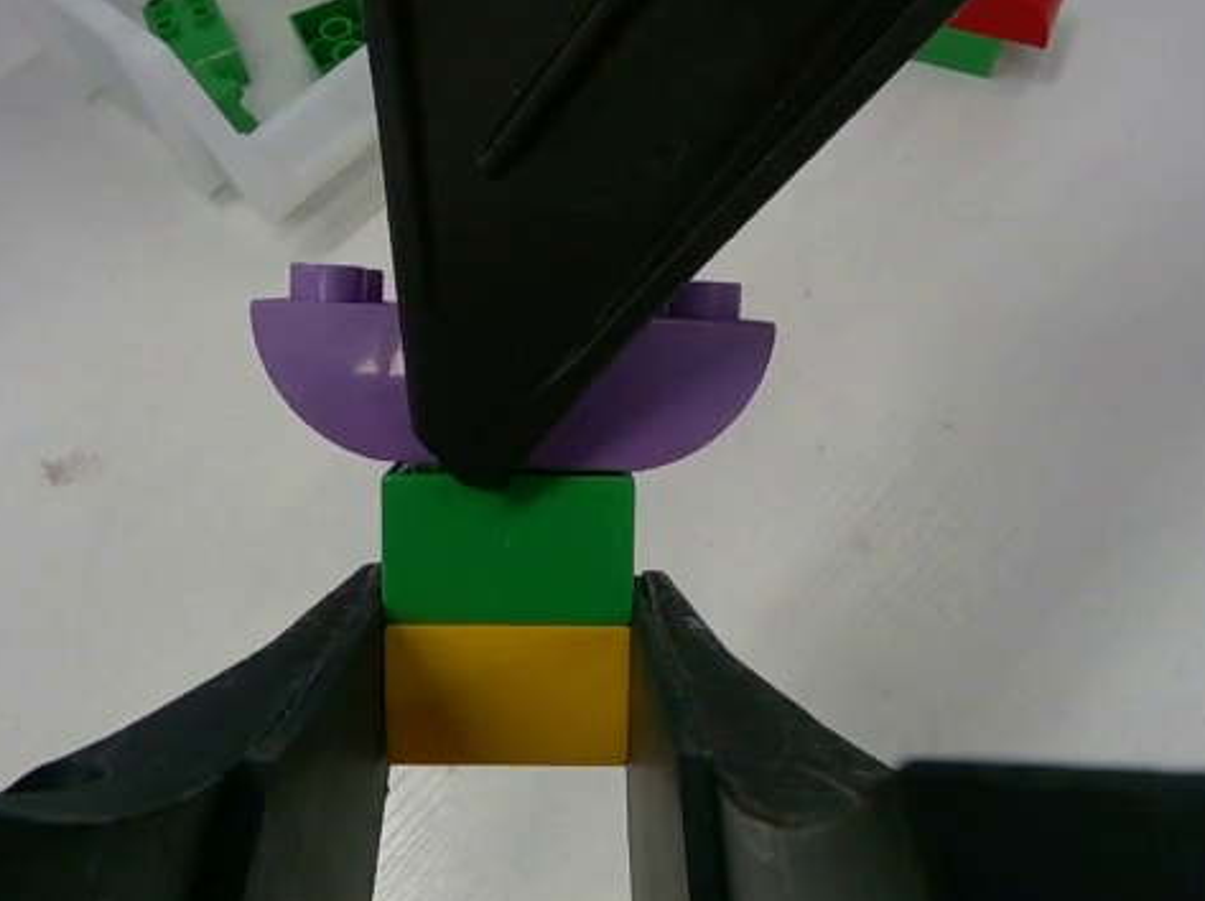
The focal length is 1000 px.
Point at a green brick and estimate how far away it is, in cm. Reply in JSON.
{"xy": [536, 553], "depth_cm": 12.4}
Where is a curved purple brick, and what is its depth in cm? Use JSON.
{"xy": [689, 375], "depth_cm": 11.9}
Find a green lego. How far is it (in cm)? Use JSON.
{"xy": [332, 26], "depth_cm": 40.4}
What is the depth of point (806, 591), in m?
0.306
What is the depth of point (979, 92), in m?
0.390
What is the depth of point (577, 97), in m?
0.096
